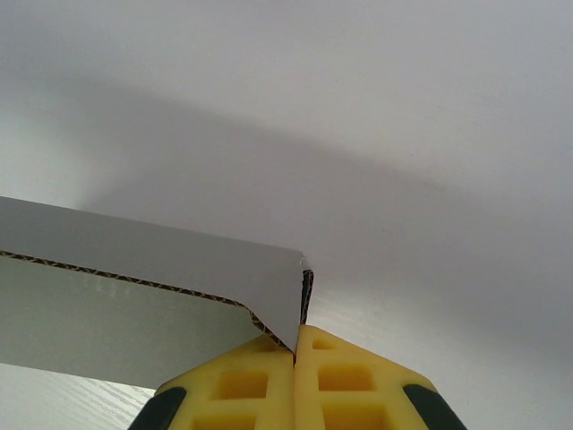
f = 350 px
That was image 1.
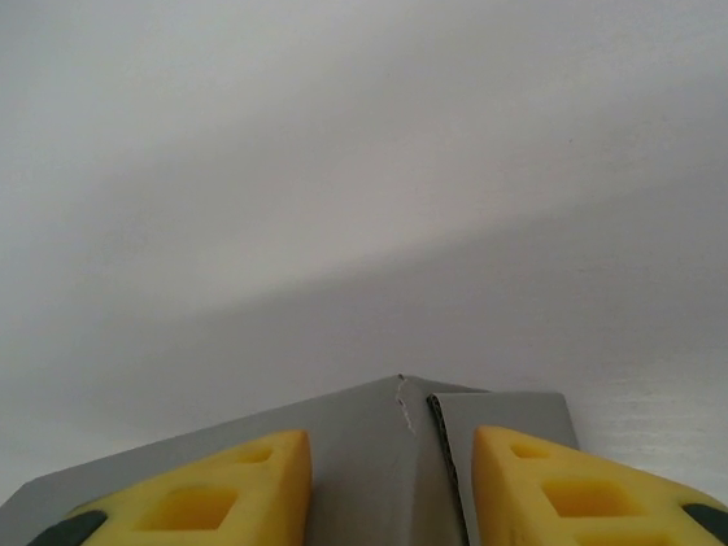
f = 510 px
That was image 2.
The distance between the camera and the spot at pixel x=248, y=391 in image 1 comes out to 7 cm.
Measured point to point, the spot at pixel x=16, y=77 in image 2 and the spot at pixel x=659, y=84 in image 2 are 57 cm apart.
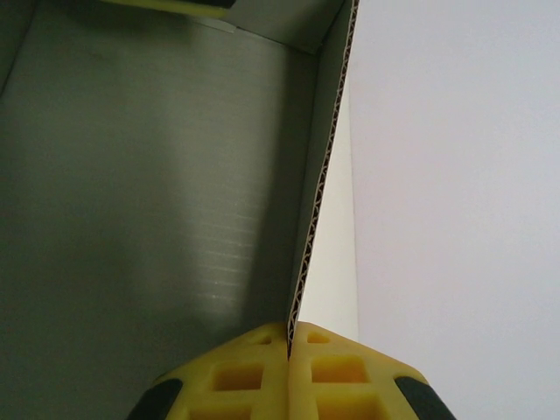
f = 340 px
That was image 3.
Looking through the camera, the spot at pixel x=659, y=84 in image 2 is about 18 cm away.
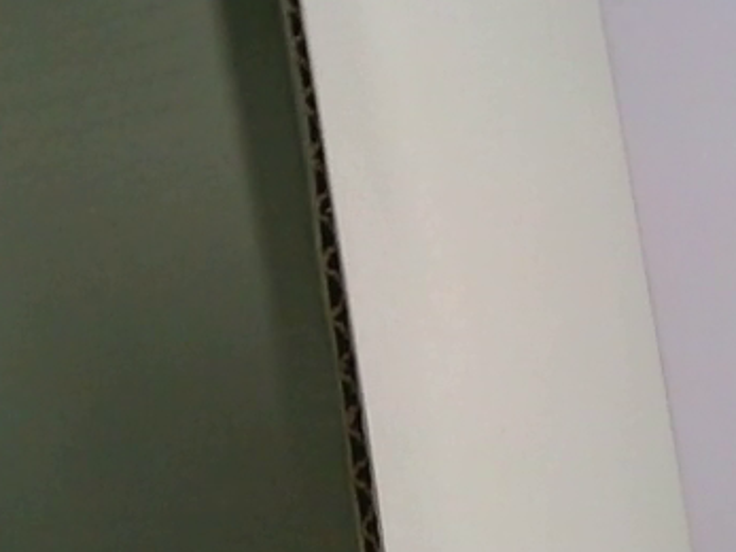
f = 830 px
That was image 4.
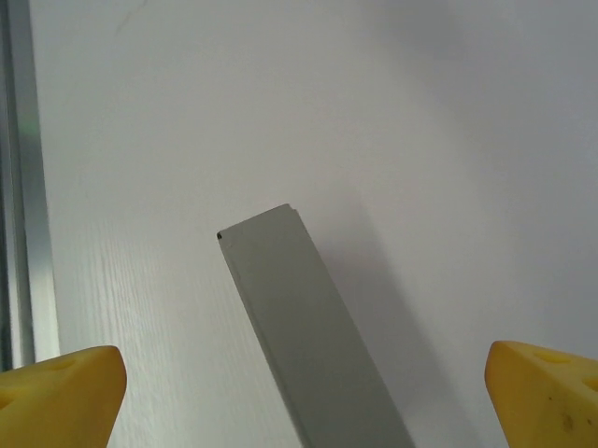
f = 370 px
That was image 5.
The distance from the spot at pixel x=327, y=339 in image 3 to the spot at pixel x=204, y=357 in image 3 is 3 cm.
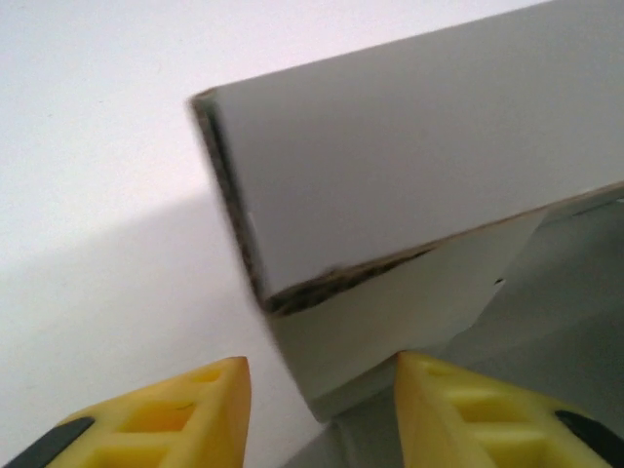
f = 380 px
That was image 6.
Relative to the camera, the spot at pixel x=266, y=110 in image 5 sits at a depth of 33 cm.
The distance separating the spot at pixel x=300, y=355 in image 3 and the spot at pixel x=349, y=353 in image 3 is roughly 1 cm.
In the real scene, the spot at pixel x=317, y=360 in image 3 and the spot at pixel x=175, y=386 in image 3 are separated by 3 cm, point to point.
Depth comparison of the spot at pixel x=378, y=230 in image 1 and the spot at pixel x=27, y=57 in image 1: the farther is the spot at pixel x=27, y=57 in image 1.
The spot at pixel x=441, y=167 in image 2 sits 22 cm from the camera.
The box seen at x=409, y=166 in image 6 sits 6 cm from the camera.
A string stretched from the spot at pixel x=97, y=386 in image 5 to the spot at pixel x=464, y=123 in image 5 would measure 34 cm.
